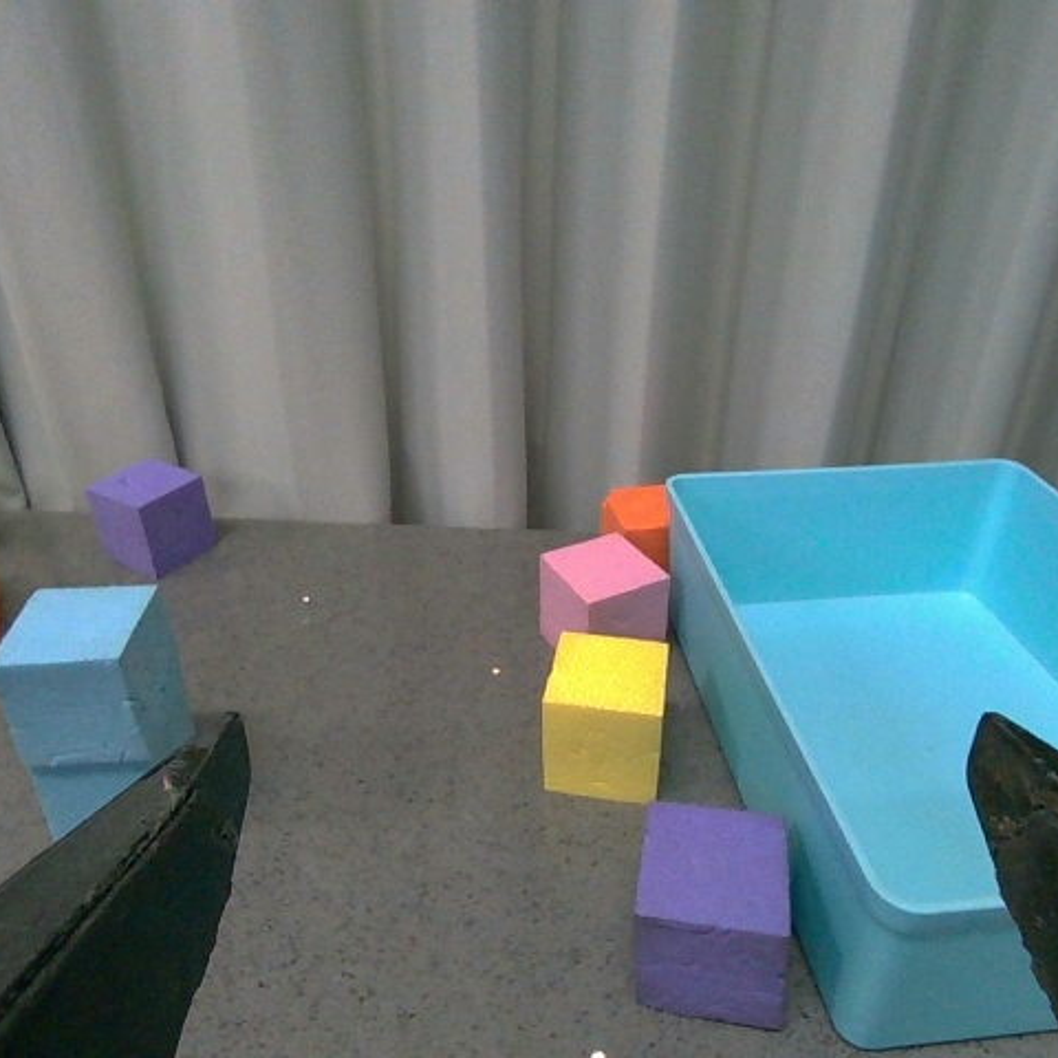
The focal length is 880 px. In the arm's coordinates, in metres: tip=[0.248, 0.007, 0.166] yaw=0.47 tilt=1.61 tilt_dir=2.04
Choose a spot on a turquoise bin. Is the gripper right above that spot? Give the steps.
Turquoise bin: at (851, 926)
Going straight down, the gripper lands: below the picture
Error right in the picture ≈ 0.107 m
Error up in the picture ≈ 0.136 m
Picture right, in the arm's axes = (cos(yaw), sin(yaw)) = (cos(0.47), sin(0.47)) = (0.892, 0.453)
Picture up, in the arm's axes = (-sin(yaw), cos(yaw)) = (-0.453, 0.892)
Move = error right · picture right + error up · picture up = 0.107 · (0.892, 0.453) + 0.136 · (-0.453, 0.892) = (0.034, 0.170) m
New position = tip + move = (0.248, 0.007) + (0.034, 0.170) = (0.282, 0.177) m
Length of the move = √(0.034² + 0.170²) = 0.173 m
Lined up (within 0.02 m)? 0.173 ≥ 0.02, so no
